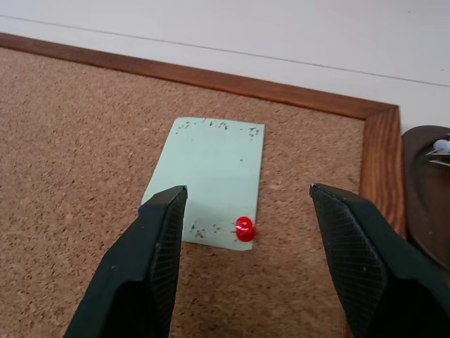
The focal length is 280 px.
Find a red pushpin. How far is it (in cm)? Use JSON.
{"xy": [244, 224], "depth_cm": 10.9}
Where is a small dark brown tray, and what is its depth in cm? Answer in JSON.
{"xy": [427, 179], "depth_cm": 12.9}
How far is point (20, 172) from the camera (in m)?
0.138
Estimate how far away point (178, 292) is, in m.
0.100
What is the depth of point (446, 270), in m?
0.101
